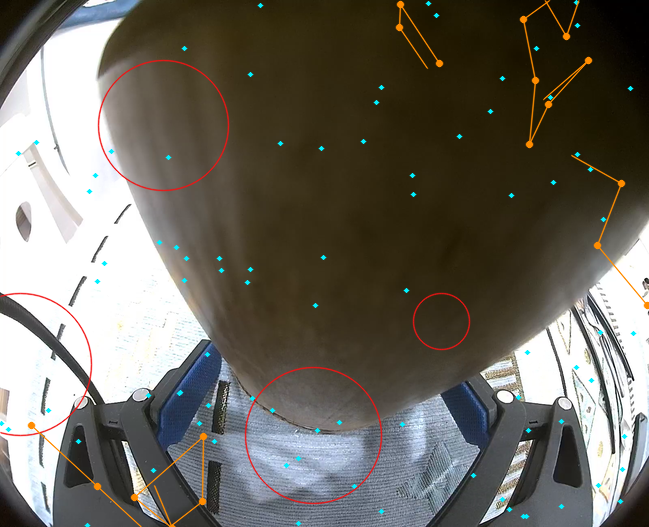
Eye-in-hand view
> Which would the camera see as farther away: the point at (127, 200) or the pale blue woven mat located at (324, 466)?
point at (127, 200)
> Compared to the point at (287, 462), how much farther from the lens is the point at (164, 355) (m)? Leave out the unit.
0.026
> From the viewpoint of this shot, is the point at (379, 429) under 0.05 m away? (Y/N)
N
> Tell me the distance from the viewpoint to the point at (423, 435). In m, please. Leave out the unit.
0.105
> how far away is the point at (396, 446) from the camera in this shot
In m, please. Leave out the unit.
0.102
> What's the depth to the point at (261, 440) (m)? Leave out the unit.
0.100
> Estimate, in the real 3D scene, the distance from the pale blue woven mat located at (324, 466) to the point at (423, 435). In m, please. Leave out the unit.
0.055
